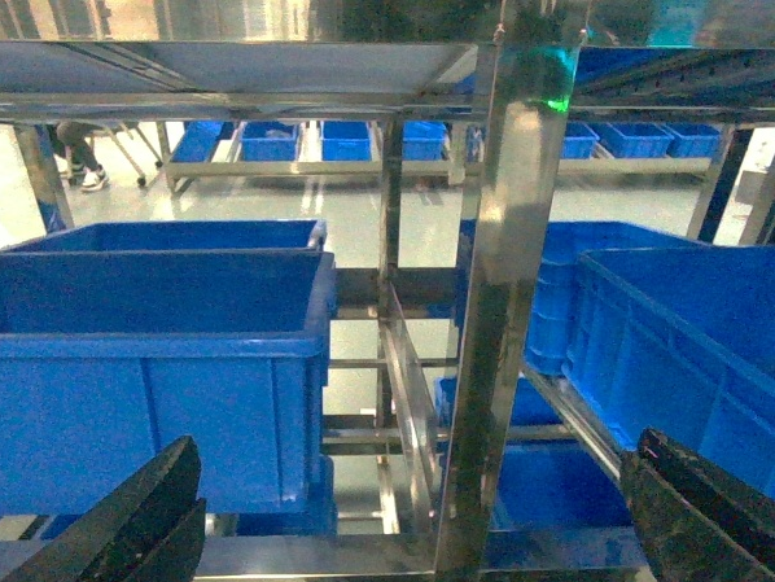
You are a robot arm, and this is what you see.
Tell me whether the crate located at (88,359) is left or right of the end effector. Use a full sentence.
The crate located at (88,359) lies to the gripper's left.
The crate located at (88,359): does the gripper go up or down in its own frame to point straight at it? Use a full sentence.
To aim directly at the crate located at (88,359), the end effector must shift, in its own frame, down.
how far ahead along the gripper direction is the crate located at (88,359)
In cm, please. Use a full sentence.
The fingertips would draw level with the crate located at (88,359) after a forward move of 25.4cm.
